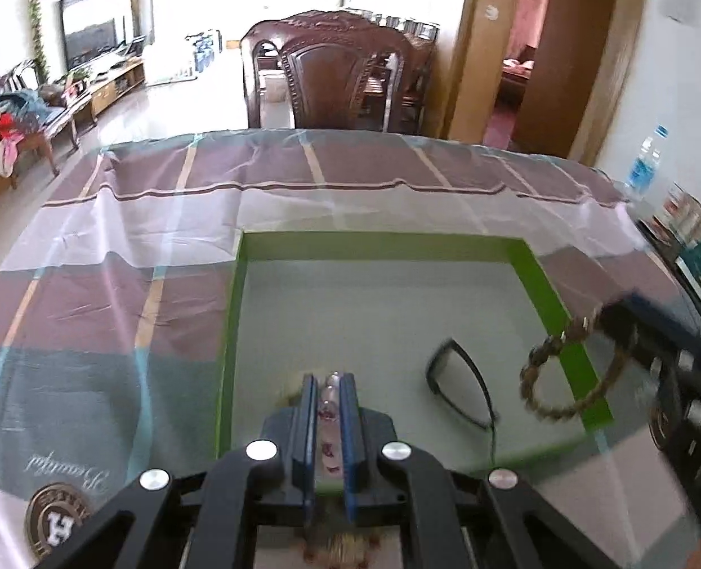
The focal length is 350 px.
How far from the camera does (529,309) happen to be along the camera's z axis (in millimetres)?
311

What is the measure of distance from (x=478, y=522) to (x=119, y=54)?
534.7 centimetres

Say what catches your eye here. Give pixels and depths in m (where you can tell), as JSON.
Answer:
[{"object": "green box", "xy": [227, 333], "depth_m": 0.207}, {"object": "pale pink bead bracelet", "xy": [328, 398]}, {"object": "black bangle", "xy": [460, 389]}, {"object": "red-and-white bead bracelet", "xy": [342, 552]}]

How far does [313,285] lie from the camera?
1.052 feet

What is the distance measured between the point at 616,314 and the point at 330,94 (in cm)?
88.2

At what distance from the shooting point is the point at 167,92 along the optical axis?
10.493 feet

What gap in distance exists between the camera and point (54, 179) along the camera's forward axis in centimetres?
182.7

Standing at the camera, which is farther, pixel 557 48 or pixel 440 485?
pixel 557 48

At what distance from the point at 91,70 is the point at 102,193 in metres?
3.812

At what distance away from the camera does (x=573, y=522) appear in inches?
7.75

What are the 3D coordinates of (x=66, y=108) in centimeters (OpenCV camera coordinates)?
(-238.0, -155.6, 191.4)

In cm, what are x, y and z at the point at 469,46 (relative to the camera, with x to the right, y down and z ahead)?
(74.8, -143.6, 164.6)

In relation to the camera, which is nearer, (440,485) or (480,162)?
(440,485)

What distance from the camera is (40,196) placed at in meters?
1.668

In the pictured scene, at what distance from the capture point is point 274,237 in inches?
11.33

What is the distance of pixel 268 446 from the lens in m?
0.076

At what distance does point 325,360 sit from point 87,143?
10.757 feet

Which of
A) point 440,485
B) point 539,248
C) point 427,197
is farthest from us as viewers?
point 427,197
